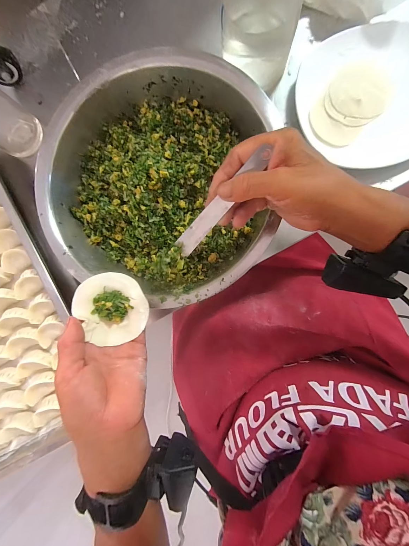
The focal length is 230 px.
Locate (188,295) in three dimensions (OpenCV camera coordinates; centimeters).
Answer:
(-1.7, 2.5, 25.5)

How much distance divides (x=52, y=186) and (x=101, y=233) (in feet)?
0.253

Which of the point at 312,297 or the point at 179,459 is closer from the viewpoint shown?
the point at 179,459

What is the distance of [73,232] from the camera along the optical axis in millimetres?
296

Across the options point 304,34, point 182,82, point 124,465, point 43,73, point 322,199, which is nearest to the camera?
point 322,199

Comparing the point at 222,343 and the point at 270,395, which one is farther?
the point at 222,343

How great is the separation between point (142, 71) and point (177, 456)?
15.93 inches

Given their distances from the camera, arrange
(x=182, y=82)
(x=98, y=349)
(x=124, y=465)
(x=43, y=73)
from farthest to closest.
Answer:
(x=43, y=73), (x=182, y=82), (x=98, y=349), (x=124, y=465)

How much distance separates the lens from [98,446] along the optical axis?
0.186 metres

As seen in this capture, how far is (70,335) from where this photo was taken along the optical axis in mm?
208

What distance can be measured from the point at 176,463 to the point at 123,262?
22.7 cm

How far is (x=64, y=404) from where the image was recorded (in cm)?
18.3

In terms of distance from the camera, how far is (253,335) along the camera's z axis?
340 millimetres

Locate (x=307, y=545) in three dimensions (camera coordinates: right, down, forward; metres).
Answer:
(0.072, 0.191, 0.165)

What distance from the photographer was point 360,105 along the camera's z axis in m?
0.297

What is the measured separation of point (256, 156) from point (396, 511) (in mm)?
278

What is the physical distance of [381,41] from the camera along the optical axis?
0.299m

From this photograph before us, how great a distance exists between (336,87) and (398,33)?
3.94 inches

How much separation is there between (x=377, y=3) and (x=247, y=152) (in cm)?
30.1

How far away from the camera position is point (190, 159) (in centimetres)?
27.7

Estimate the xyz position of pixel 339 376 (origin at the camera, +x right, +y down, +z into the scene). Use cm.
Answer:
(16.0, 12.2, 27.7)

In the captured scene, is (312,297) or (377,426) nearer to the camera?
(377,426)

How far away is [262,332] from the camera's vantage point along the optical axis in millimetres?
338
